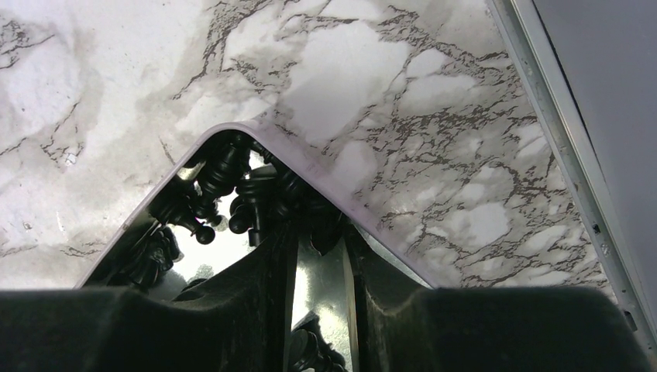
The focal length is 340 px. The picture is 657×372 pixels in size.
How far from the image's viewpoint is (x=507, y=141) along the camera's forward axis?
0.154 meters

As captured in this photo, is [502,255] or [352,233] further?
[502,255]

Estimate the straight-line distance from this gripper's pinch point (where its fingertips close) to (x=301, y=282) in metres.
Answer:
0.034

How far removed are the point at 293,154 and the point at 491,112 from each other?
3.58 inches

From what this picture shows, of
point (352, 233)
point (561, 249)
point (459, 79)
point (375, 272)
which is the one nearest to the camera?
point (375, 272)

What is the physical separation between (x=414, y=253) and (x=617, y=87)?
158 millimetres

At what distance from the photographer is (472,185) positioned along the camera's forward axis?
15.8 centimetres

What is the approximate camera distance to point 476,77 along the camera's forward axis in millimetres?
147

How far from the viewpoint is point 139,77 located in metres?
0.142

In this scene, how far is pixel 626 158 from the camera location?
0.673 feet

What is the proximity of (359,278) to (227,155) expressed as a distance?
0.077 m

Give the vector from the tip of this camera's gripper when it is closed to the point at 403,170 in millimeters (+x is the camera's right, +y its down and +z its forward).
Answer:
(39, -27, 6)

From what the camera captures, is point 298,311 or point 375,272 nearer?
point 375,272

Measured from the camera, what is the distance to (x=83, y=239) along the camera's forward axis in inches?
6.14

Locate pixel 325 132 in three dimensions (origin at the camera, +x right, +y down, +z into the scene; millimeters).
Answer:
(-2, -25, 150)

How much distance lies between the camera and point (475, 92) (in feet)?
0.488

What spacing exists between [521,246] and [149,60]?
19.1 cm

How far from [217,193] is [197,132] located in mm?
31

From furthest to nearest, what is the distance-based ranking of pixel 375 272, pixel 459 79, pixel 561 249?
1. pixel 561 249
2. pixel 459 79
3. pixel 375 272

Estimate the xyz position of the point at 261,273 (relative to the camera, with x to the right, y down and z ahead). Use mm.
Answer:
(-18, 23, 89)

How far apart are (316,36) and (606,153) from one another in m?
0.194

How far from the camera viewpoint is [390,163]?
0.154m

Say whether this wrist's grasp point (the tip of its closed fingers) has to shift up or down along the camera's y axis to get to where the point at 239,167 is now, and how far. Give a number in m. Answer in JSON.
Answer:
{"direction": "up", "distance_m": 0.028}

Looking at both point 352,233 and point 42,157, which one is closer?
point 352,233

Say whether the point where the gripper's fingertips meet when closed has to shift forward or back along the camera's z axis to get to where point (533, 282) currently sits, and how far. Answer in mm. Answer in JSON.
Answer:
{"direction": "forward", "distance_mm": 22}

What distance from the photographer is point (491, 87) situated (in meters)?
0.148

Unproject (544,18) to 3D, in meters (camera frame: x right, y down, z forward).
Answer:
(0.120, -0.095, 0.187)
